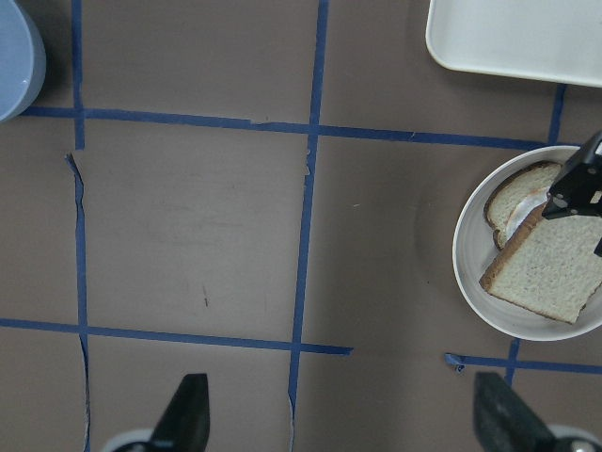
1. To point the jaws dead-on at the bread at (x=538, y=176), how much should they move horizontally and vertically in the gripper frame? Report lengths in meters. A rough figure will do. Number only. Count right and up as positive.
[0.22, 0.08]
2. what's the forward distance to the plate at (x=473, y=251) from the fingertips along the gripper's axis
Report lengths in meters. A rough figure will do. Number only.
0.30
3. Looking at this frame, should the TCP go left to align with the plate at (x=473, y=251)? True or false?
False
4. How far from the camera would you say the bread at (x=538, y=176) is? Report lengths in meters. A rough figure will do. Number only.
0.43
